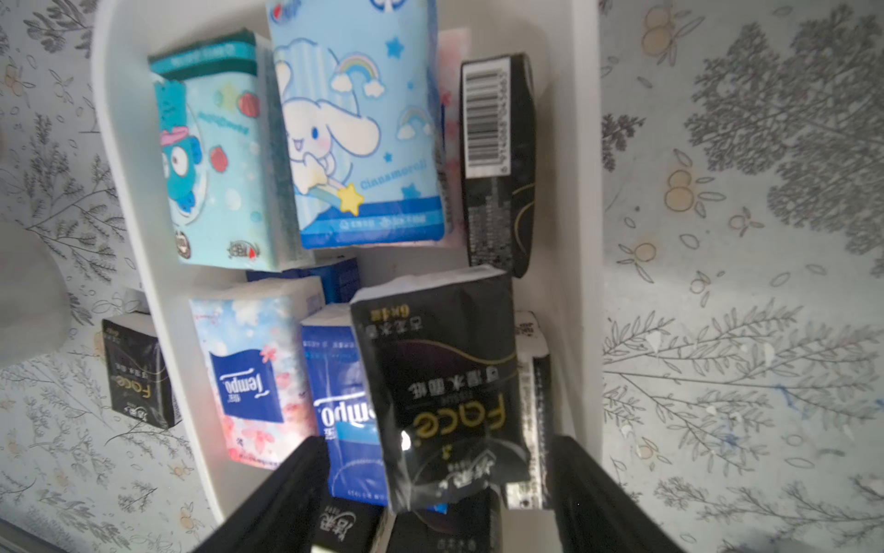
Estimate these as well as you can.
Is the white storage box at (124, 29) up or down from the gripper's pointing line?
up

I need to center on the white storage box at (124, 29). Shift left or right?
left

